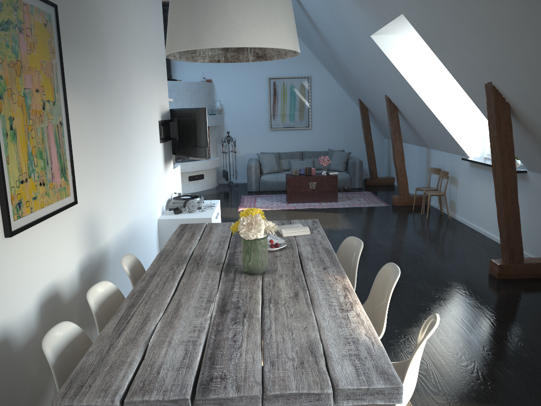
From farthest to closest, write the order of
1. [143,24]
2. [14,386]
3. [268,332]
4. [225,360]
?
[143,24], [14,386], [268,332], [225,360]

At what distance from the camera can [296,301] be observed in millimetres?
2208

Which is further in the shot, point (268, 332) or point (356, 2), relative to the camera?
point (356, 2)

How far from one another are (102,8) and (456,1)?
276 cm

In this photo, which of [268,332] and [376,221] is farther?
[376,221]

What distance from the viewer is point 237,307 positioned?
216 centimetres

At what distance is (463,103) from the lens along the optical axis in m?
6.33

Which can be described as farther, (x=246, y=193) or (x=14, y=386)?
(x=246, y=193)

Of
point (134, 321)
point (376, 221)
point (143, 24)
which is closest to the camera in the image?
point (134, 321)

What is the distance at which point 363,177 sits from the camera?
11118 mm

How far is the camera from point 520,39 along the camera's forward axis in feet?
10.9

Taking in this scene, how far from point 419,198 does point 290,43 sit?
6.32 metres

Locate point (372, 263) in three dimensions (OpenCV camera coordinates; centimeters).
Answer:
(111, 66, 513)

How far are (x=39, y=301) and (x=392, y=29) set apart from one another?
4.95m

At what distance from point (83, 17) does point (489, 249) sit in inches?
189

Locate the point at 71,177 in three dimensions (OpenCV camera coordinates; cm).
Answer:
(-122, -16, 287)

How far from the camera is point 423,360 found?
314 centimetres

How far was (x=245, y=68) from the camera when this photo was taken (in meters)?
10.6

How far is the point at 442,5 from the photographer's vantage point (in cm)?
390

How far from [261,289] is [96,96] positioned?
2028 millimetres

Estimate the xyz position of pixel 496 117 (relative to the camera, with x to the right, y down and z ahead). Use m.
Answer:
(2.05, -0.77, 4.25)

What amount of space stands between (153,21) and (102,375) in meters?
4.65

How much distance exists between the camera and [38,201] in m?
2.45
